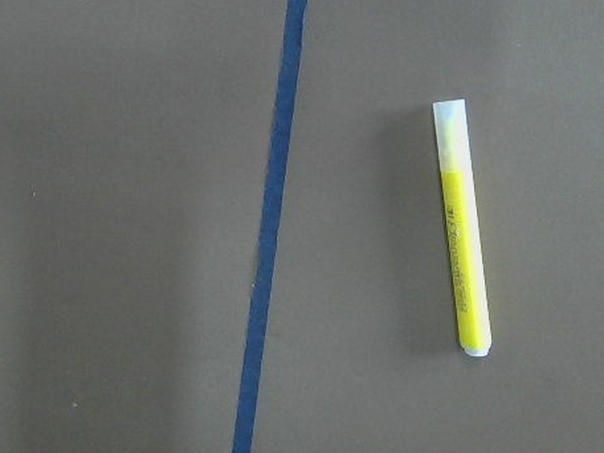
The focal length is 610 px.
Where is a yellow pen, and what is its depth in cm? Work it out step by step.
Location: (449, 113)
Edge pixels: (448, 101), (476, 355)
Size in pixels = √((476 − 448)² + (355 − 101)²) = 256 px
Real size ≈ 13.4 cm
Distance from the camera = focal length × real size ÷ size in pixels = 610 × 13.4 ÷ 256 = 31.9 cm
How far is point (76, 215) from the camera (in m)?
0.326
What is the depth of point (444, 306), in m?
0.325
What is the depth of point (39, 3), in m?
0.320
